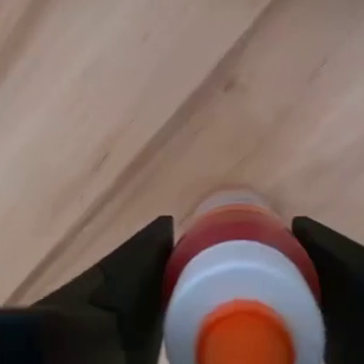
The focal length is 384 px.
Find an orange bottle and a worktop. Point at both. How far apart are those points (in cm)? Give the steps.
Orange bottle: at (243, 291), depth ~ 6.3 cm
Worktop: at (53, 96), depth ~ 16.2 cm
Gap in the image plane ~ 8.6 cm
Depth gap = 16.2 - 6.3 = 9.9 cm
Distance = sqrt(gap in the image plane**2 + depth gap**2) = sqrt(8.6**2 + 9.9**2) = 13.1 cm
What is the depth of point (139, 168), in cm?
16.1
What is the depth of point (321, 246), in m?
0.084
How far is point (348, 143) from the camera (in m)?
0.153
